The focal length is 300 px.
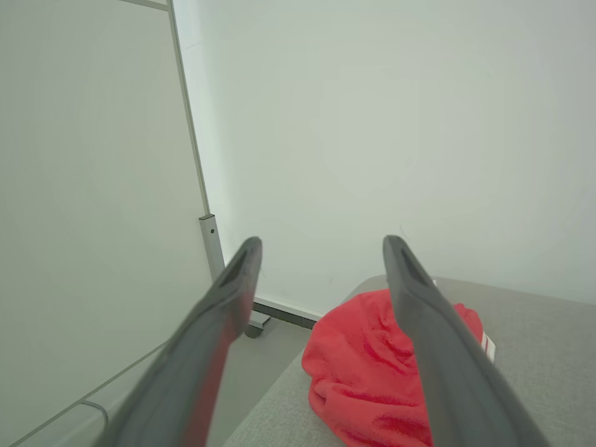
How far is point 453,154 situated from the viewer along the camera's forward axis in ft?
1.934

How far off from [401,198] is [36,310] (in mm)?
810

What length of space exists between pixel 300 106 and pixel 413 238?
1.361 feet

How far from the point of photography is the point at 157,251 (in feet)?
2.776

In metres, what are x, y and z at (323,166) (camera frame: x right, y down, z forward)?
(0.061, -0.140, 0.751)

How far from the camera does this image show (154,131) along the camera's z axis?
32.16 inches

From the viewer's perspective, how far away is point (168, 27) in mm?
823

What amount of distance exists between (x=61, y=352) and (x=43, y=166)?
1.341 feet

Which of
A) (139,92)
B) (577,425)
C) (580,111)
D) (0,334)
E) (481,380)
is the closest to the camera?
(481,380)

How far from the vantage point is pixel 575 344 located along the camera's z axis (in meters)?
0.335

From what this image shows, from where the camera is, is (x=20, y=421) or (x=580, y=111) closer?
(x=580, y=111)

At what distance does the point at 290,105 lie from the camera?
0.760 m

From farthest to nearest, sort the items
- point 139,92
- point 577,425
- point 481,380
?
point 139,92, point 577,425, point 481,380

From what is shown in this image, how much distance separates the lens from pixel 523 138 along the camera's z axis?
520 millimetres

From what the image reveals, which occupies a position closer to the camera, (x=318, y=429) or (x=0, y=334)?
(x=318, y=429)

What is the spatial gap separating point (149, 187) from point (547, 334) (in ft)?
2.883

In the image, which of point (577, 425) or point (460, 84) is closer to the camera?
point (577, 425)

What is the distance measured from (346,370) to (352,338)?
47mm

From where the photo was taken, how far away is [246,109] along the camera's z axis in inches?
32.80

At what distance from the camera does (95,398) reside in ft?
2.468

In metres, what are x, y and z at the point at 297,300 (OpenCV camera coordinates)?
(-0.002, 0.229, 0.896)

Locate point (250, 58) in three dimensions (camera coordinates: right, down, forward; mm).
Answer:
(-120, -419, 792)

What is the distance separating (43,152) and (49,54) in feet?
0.642
